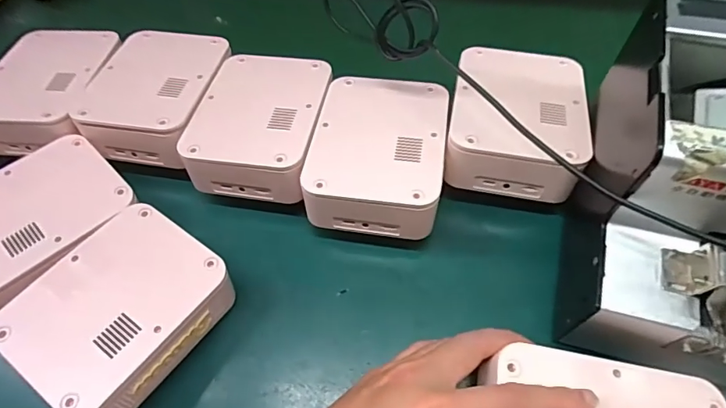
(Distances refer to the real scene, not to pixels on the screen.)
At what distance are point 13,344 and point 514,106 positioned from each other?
0.374 meters

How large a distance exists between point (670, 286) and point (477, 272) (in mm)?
127

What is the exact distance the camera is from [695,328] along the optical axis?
0.832ft

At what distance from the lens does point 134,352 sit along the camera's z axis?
0.280 metres

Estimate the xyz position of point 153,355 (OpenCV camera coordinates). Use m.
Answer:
(-0.128, 0.092, 0.282)

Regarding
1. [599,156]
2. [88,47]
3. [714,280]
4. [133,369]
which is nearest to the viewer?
[714,280]

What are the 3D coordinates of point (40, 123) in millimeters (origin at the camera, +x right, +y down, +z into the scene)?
(-259, -65, 371)

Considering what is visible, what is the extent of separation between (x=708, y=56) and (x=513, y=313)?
194mm

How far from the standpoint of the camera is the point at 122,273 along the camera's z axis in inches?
12.14

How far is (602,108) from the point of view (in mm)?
353

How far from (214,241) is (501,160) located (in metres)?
0.223

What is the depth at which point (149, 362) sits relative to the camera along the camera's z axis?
0.282 m

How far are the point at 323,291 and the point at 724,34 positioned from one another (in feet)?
0.931

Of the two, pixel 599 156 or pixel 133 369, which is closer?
pixel 133 369

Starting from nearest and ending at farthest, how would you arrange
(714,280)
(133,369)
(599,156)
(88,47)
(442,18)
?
1. (714,280)
2. (133,369)
3. (599,156)
4. (88,47)
5. (442,18)

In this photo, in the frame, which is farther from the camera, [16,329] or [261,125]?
[261,125]

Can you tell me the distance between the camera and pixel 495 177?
352mm

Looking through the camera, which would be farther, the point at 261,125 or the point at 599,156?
the point at 261,125

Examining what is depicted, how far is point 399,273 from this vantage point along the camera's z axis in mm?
359

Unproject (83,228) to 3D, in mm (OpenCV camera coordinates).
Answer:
(-197, 17, 326)

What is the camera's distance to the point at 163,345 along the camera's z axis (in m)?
0.287

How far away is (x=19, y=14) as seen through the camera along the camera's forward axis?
54.6 cm

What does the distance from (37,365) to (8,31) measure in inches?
17.54
